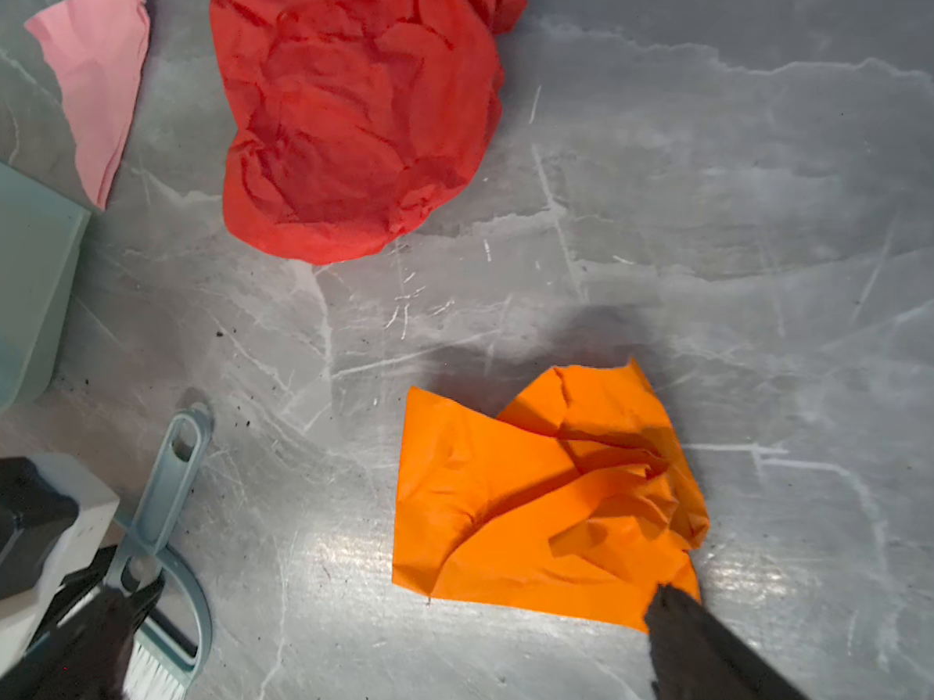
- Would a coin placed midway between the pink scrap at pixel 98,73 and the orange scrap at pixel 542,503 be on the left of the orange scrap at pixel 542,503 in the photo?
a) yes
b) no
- a) yes
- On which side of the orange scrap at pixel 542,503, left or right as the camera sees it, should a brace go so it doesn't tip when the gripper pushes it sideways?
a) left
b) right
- b) right
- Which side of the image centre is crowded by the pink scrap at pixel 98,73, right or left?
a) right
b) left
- b) left
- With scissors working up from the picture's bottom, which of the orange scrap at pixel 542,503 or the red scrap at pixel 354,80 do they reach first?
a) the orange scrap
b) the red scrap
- a) the orange scrap
